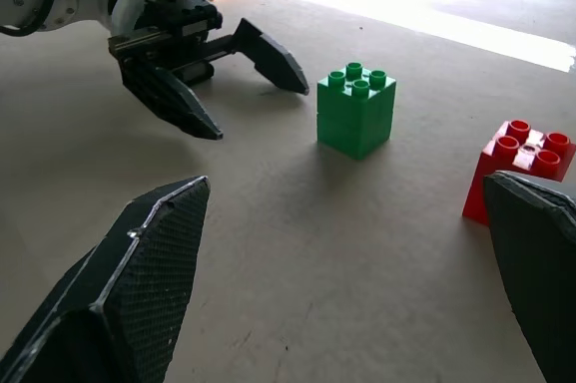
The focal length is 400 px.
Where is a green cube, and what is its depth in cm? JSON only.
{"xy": [355, 96], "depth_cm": 20.2}
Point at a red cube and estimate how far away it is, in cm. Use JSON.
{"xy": [520, 149], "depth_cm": 17.0}
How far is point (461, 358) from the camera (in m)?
0.13
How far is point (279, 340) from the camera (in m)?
0.14
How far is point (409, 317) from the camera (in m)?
0.15
